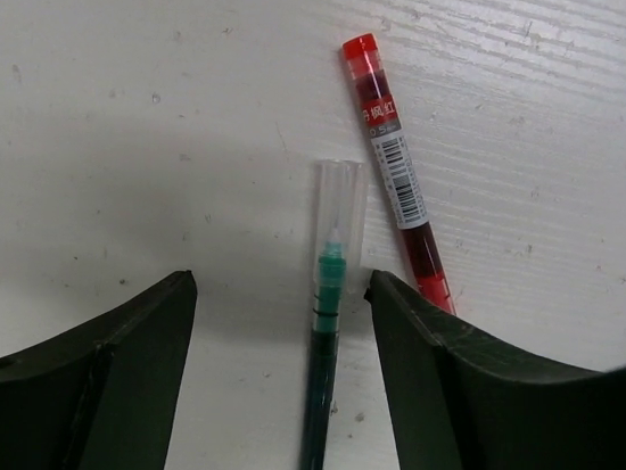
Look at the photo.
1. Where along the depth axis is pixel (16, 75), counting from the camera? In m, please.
0.13
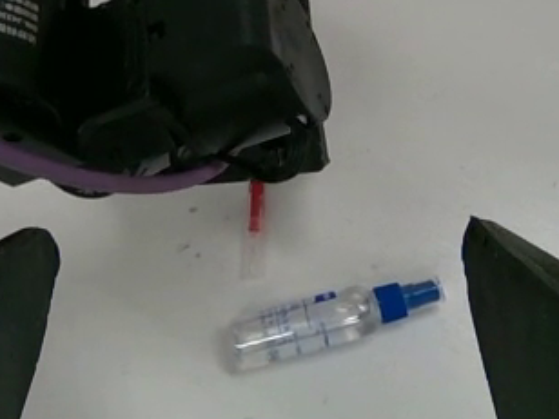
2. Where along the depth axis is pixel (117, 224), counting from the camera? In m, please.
0.50
